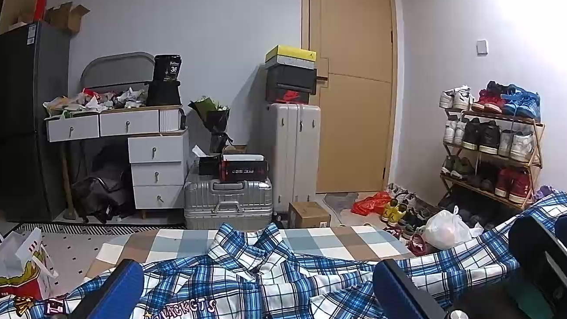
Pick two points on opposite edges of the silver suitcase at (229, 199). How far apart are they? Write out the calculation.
True size ~ 43.6 cm
Endpoints: (184, 198), (272, 200)
Size in pixels = sqrt((272 - 184)**2 + (200 - 198)**2) = 88 px
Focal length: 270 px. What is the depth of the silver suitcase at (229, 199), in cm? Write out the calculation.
Depth = focal length * true size / size in pixels = 270 * 43.6 / 88 = 133.8 cm
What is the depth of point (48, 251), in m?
1.128
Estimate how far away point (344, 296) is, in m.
0.385
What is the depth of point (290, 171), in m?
1.544
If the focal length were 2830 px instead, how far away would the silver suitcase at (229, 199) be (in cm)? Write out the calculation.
Depth = focal length * true size / size in pixels = 2830 * 43.6 / 88 = 1402.1 cm
